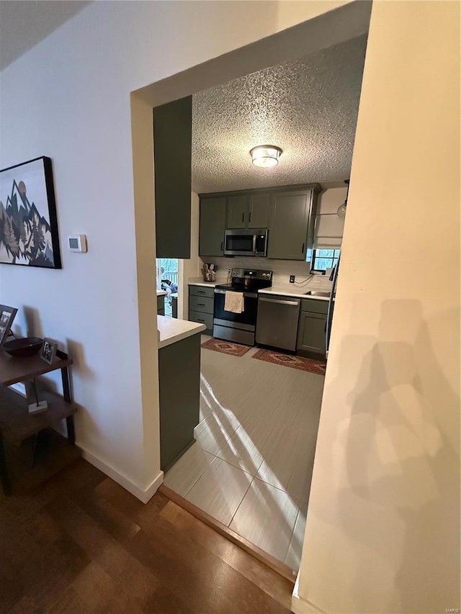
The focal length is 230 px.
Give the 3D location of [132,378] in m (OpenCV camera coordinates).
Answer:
(-0.50, 0.37, 1.20)

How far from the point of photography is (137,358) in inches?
45.4

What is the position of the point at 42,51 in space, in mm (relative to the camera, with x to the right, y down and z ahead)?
(-948, -1291, 1175)

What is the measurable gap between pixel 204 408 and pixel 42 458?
118 cm

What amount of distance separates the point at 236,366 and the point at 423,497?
94.9 inches

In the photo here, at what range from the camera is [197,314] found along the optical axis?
413 cm

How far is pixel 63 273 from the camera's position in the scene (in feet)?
4.43

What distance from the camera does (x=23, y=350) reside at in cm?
143

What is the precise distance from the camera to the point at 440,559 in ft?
2.23

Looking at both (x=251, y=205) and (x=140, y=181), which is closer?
(x=140, y=181)

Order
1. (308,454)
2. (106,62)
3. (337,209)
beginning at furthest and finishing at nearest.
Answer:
(337,209) > (308,454) > (106,62)

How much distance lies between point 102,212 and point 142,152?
1.11 feet

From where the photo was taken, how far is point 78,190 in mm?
1182

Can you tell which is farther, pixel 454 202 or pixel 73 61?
pixel 73 61

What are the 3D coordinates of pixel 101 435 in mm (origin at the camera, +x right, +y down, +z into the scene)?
(-811, 809, 1459)

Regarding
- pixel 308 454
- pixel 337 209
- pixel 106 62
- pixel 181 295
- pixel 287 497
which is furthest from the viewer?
pixel 181 295

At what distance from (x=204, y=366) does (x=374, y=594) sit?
2.34m

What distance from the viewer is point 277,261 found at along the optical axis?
387cm

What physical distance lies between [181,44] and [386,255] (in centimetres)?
98

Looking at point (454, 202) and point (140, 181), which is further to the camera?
point (140, 181)

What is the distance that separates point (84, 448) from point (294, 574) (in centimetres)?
139

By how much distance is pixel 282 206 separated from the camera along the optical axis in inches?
134

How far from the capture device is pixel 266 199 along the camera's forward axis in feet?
11.4
